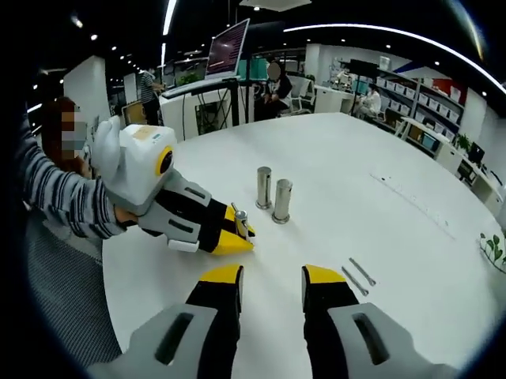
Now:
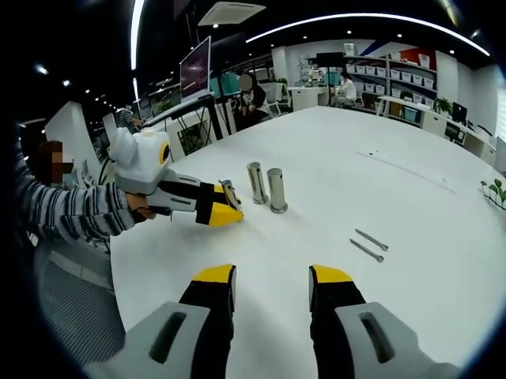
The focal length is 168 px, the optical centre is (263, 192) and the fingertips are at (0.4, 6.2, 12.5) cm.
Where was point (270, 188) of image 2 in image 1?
[276, 197]
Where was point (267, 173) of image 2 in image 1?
[277, 182]
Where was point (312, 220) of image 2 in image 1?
[310, 238]
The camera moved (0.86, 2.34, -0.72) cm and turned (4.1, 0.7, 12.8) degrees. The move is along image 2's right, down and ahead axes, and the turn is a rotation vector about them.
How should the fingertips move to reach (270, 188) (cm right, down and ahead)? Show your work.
In image 1: (276, 197)
Lens distortion: small
Without the rotation = (276, 197) rotated by (-4.1, -0.7, -12.8) degrees = (276, 206)
Disparity in y = 206 - 188 = 18 px
Pixels from centre = 206 - 192 = 14 px
Depth = (focal length × move down - pixels from centre × move ahead) / disparity = (168 × 2.34 - 14 × (-0.72)) / 18 = (393.12 - (-10.08)) / 18 = 403.2 / 18 = 22.4 cm
Right of the camera = (x - centre x) × depth / focal length = (270 - 263) × 22.4 / 168 = 0.9 cm
Down from the camera = (y - centre y) × depth / focal length = (188 - 192) × 22.4 / 168 = -0.5 cm
Offset = (right, down, depth) - fingertips = (0.9, -0.5, 22.4) - (0.4, 6.2, 12.5) = (0.5, -6.7, 9.9) cm
Between the fingers? no
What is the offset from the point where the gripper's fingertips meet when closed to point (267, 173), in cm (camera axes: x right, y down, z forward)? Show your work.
In image 1: (277, 182)
Lens distortion: small
Without the rotation = (277, 182) rotated by (-4.1, -0.7, -12.8) degrees = (274, 191)
Disparity in y = 191 - 173 = 18 px
Pixels from centre = 191 - 192 = -1 px
Depth = (focal length × move down - pixels from centre × move ahead) / disparity = (168 × 2.34 - (-1) × (-0.72)) / 18 = (393.12 - 0.72) / 18 = 392.4 / 18 = 21.8 cm
Right of the camera ≈ 0.6 cm
Down from the camera ≈ -2.6 cm
Offset = (right, down, depth) - fingertips = (0.6, -2.6, 21.8) - (0.4, 6.2, 12.5) = (0.2, -8.8, 9.3) cm
Between the fingers? no
